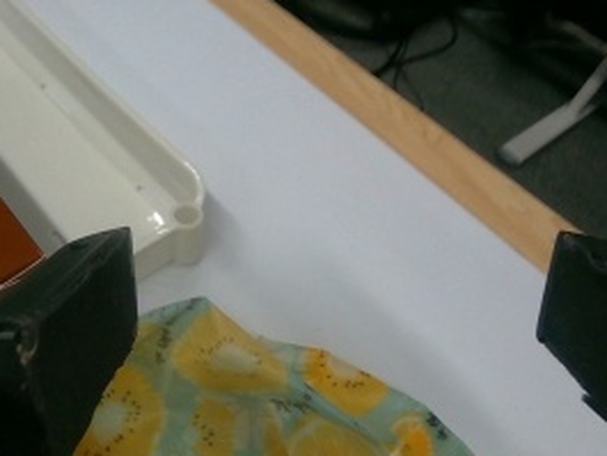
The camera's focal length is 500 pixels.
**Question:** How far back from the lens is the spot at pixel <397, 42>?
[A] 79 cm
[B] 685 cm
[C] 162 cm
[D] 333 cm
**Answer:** C

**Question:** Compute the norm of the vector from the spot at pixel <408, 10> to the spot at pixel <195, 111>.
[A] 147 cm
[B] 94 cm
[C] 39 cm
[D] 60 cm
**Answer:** A

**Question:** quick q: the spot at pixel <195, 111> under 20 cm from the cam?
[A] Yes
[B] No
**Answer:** B

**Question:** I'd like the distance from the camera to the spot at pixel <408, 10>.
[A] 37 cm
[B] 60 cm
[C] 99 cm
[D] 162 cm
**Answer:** D

